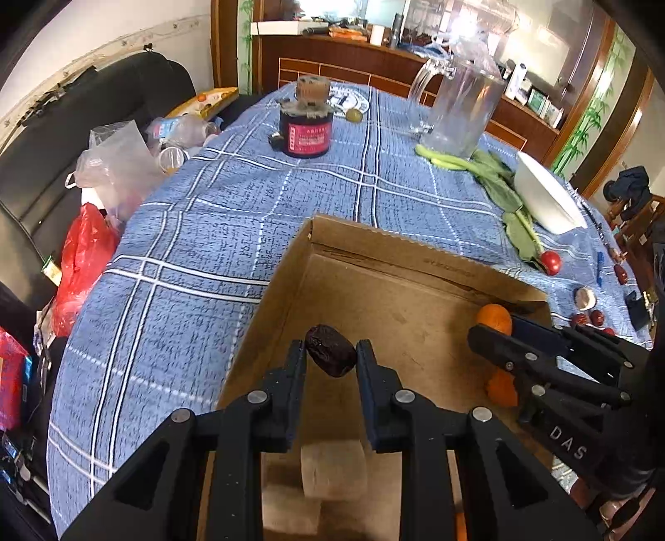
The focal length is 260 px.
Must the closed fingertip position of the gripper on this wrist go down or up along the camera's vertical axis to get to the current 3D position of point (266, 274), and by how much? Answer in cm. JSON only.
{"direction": "up", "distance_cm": 3.9}

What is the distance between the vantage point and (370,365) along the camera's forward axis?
0.298 feet

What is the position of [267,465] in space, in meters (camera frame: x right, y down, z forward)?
(-0.036, 0.104, 0.113)

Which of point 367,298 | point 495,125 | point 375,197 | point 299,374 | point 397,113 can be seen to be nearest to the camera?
point 299,374

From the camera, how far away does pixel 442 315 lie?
17.5 cm

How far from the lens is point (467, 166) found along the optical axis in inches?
11.02

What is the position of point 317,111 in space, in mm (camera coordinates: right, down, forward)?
(-14, -170, 217)

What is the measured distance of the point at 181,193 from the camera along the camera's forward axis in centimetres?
19.5

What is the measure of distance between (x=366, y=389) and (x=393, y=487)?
3.64 inches

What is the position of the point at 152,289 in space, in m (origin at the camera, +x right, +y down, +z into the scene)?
(-0.129, 0.006, 0.152)

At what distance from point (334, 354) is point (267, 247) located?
106 millimetres

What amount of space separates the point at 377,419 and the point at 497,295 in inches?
6.21

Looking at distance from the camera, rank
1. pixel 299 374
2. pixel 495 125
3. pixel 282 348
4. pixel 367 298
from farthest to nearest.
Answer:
1. pixel 495 125
2. pixel 367 298
3. pixel 282 348
4. pixel 299 374

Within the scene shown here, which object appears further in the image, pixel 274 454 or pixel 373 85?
pixel 373 85

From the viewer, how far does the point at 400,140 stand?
31.0 cm

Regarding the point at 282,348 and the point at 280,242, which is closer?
the point at 282,348

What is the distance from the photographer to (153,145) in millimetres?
563

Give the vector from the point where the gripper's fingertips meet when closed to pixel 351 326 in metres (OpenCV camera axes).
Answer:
(0.013, -0.005, 0.033)

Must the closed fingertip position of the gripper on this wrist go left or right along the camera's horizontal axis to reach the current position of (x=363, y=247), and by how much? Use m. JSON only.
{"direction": "right", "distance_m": 0.022}

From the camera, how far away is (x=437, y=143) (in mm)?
288

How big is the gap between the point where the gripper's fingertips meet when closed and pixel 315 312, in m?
0.040

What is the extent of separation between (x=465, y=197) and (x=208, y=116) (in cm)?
86.4

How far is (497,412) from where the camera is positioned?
0.457ft

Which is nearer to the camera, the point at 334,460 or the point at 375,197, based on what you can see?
the point at 334,460

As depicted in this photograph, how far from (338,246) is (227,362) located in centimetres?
10.5

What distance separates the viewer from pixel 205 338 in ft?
0.483

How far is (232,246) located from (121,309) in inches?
3.92
